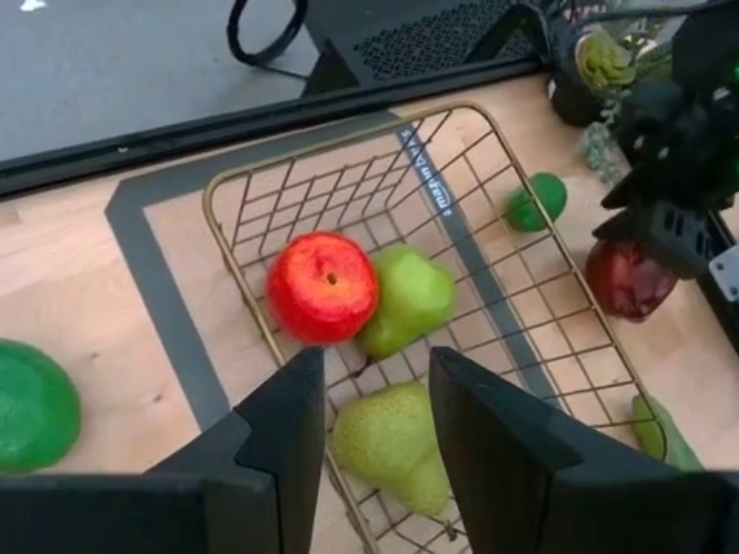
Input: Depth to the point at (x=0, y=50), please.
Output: ~1166 mm
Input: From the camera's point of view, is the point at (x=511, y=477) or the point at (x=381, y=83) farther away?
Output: The point at (x=381, y=83)
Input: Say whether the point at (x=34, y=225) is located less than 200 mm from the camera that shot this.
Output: No
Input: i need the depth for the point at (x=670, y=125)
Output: ~368 mm
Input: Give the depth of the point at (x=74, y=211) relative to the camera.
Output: ~341 mm
